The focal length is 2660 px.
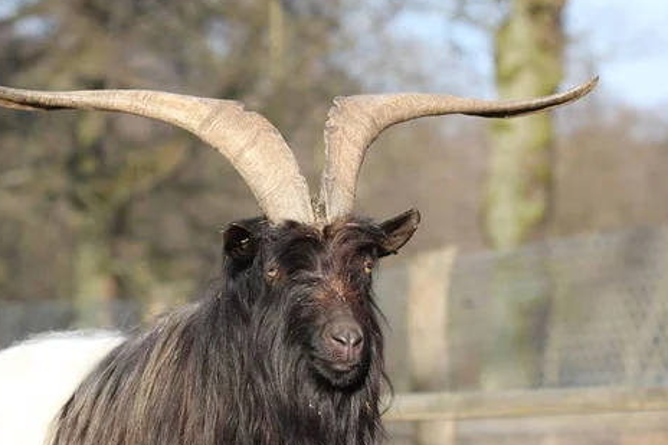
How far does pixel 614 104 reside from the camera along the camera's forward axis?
75.4m

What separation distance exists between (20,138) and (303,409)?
36.5 meters

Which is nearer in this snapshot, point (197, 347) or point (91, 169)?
point (197, 347)

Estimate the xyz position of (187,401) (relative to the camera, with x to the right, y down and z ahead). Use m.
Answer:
(-0.53, 0.65, 9.66)

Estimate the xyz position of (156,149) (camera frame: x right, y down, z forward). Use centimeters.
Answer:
(-288, -119, 4309)

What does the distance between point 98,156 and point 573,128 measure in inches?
1236

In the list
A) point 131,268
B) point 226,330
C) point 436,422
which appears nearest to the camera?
point 226,330

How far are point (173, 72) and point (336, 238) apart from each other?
33.7m

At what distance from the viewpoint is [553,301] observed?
2293 centimetres

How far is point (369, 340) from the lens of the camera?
926 cm

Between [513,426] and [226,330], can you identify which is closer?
[226,330]

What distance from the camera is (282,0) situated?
41163 millimetres

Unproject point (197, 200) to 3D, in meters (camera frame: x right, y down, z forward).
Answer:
(-2.63, -0.42, 51.50)

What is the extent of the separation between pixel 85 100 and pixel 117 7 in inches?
1186

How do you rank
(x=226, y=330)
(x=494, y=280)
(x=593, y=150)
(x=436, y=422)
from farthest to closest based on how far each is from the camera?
(x=593, y=150), (x=494, y=280), (x=436, y=422), (x=226, y=330)

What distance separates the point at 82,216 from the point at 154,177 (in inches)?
111

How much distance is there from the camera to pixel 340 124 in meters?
10.4

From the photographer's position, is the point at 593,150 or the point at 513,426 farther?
the point at 593,150

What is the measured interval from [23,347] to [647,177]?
58.7m

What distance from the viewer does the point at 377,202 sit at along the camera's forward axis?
62461 mm

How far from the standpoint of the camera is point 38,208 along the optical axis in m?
50.3

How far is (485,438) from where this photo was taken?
25.4m

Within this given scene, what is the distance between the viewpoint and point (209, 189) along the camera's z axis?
4576cm
